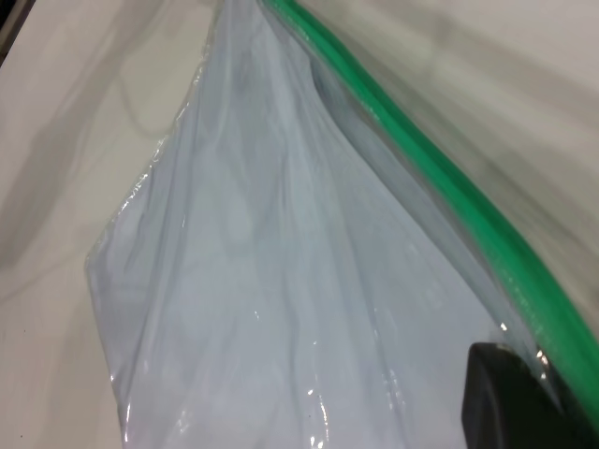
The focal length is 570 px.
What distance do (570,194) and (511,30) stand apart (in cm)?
6.5

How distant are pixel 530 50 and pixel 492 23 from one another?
0.063 feet

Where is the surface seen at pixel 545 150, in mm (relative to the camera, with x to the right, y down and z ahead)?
(76, -24, 174)

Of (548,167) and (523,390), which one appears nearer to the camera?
(523,390)

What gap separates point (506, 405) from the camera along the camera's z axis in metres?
0.10

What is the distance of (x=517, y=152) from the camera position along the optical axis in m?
0.18

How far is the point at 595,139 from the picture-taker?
166 millimetres

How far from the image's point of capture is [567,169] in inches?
6.62

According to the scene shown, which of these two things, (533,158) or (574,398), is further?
(533,158)

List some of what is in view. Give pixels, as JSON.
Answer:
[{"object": "zipper", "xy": [450, 186]}]

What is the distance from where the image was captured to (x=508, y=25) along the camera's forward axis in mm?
195

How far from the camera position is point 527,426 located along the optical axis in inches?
3.53

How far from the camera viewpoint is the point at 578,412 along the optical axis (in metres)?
0.11

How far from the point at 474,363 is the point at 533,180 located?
78 millimetres

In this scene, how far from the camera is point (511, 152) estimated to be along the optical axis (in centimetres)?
18.0

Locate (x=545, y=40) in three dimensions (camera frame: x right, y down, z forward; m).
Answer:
(0.081, -0.061, 0.185)
